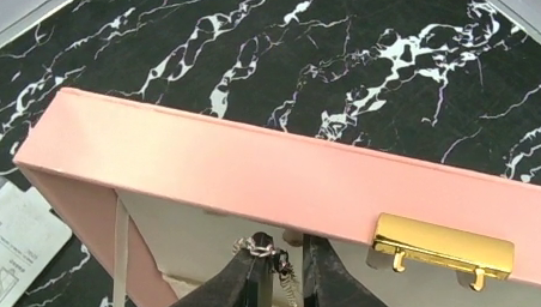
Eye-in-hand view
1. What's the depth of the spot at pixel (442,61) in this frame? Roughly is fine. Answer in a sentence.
The estimated depth of the spot at pixel (442,61) from the camera is 42 cm.
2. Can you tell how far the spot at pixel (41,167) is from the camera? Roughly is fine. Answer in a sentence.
The distance from the camera to the spot at pixel (41,167) is 14 cm.
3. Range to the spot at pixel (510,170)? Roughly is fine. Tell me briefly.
The depth of the spot at pixel (510,170) is 38 cm.
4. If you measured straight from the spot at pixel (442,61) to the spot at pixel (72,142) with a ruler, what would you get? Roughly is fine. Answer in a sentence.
As the crow flies, the spot at pixel (442,61) to the spot at pixel (72,142) is 35 cm.
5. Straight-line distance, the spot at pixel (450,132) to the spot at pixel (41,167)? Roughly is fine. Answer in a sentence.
The vector from the spot at pixel (450,132) to the spot at pixel (41,167) has a length of 32 cm.
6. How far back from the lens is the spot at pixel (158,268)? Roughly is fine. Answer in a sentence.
Measured from the camera, the spot at pixel (158,268) is 24 cm away.
